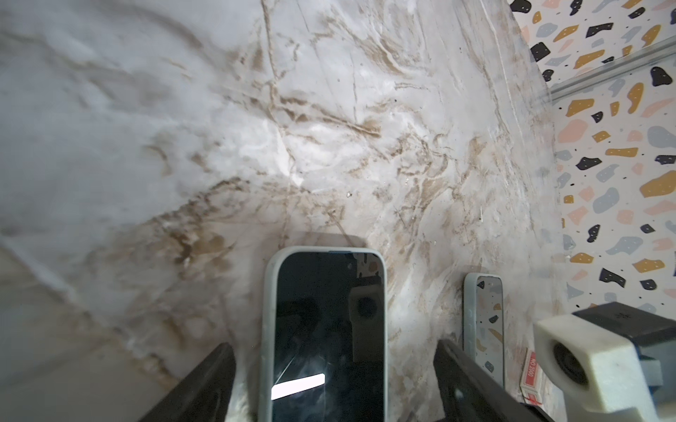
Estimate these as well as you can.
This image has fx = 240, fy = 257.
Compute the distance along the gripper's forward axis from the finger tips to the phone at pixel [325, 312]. 24 mm
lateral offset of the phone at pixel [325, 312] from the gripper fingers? 5 mm to the left
